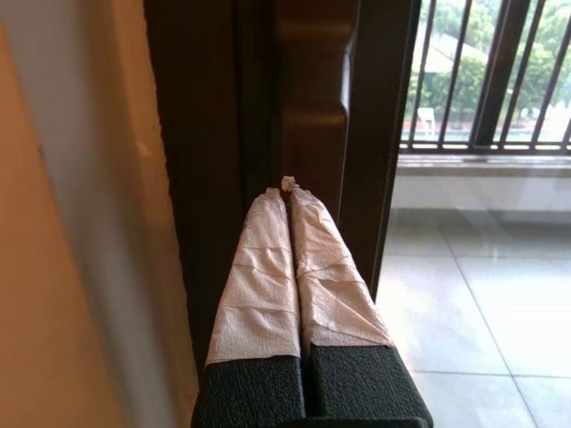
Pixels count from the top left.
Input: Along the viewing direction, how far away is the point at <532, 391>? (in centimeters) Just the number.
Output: 131
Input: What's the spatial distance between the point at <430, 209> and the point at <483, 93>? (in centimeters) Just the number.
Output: 51
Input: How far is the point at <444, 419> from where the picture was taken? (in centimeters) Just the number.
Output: 122
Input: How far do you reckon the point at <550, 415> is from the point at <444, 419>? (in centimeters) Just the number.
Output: 30
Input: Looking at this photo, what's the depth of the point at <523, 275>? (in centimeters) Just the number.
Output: 172
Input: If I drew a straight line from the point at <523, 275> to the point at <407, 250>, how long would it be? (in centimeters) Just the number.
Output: 42
